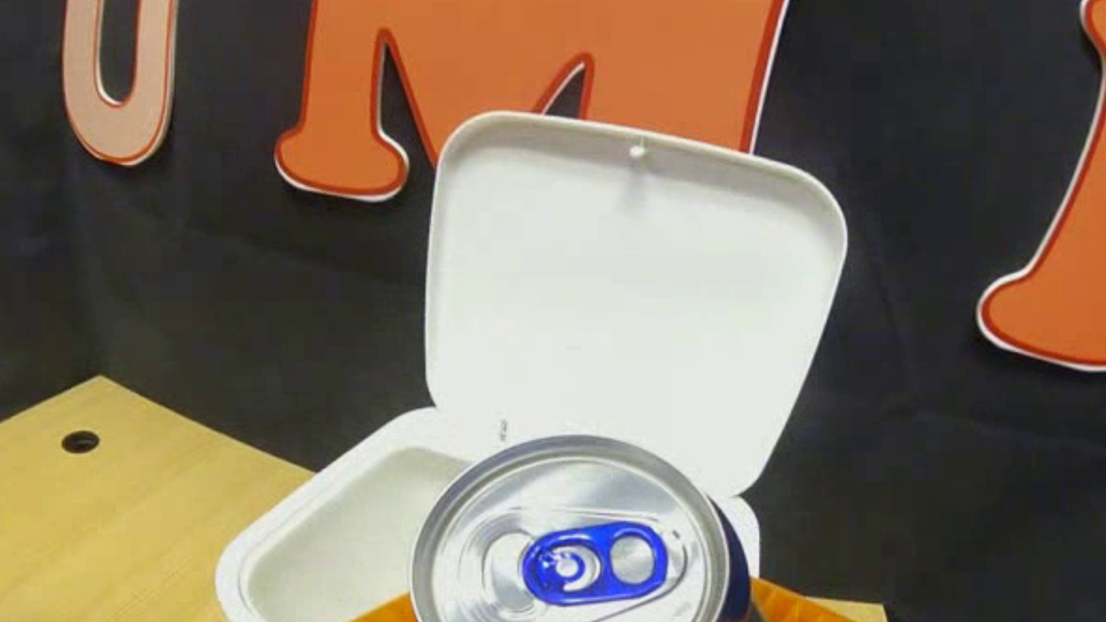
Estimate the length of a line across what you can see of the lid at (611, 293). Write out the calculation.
Actual size ≈ 19.6 cm
Edges: (429, 247), (816, 346)
Apparent size = √((816 - 429)² + (346 - 247)²) = 399 px
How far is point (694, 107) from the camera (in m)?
0.308
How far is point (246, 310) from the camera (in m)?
0.493
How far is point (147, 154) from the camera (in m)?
0.408
